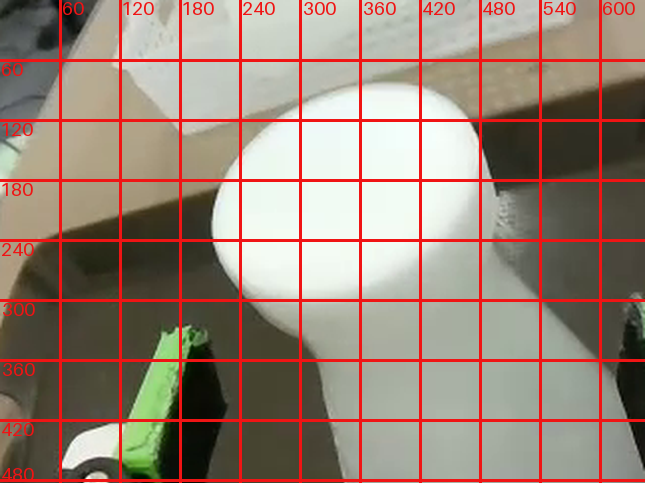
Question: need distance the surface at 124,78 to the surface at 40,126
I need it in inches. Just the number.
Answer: 3.4

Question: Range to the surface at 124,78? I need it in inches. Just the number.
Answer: 22.7

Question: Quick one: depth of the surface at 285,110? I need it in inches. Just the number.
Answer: 17.8

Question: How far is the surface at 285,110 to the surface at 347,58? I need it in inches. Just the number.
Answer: 2.1

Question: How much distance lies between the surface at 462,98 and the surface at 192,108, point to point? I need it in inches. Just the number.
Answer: 6.8

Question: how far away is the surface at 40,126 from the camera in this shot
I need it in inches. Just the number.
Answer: 22.9

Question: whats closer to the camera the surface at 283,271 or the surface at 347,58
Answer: surface at 283,271

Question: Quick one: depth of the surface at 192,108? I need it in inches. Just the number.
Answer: 17.9

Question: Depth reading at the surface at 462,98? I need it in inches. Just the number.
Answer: 15.8

